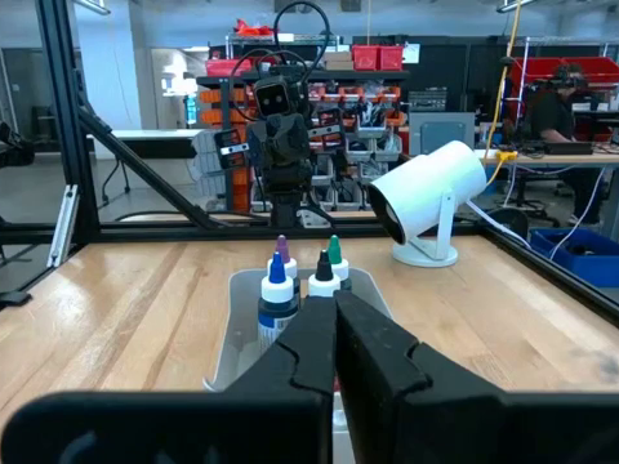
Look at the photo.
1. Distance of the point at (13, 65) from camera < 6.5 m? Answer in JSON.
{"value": true}
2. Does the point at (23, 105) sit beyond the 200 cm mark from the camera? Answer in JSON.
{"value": true}
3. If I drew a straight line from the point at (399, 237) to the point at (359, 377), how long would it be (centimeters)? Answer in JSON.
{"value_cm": 58.8}
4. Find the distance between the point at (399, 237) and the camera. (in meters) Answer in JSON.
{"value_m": 0.653}
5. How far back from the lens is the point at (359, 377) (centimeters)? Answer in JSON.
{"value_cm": 8.0}
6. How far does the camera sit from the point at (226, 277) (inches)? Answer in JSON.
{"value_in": 23.6}
